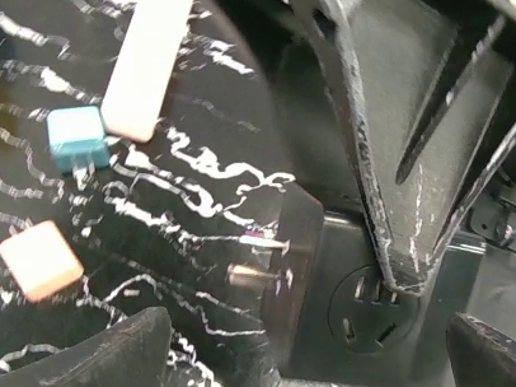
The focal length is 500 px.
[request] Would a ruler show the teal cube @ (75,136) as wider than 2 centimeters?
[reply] Yes.
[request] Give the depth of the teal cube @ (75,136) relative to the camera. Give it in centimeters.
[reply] About 40.5 centimeters.
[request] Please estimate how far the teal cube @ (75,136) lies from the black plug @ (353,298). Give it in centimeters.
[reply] About 34.7 centimeters.
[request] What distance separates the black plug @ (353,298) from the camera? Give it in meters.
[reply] About 0.153 meters.
